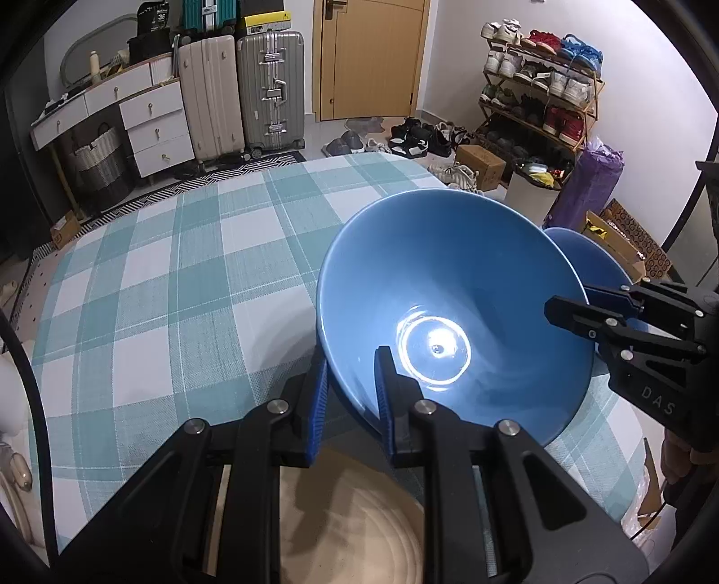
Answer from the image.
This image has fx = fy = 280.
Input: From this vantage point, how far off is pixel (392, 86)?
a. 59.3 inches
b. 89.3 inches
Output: b
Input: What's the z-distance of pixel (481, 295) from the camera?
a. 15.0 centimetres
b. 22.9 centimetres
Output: b
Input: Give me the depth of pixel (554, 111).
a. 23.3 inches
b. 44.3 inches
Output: b
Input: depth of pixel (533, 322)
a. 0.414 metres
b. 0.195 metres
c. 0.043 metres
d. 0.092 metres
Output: b
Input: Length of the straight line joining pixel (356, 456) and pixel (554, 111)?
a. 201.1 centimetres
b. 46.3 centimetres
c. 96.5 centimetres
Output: a
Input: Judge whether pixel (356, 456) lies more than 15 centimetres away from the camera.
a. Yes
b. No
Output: a
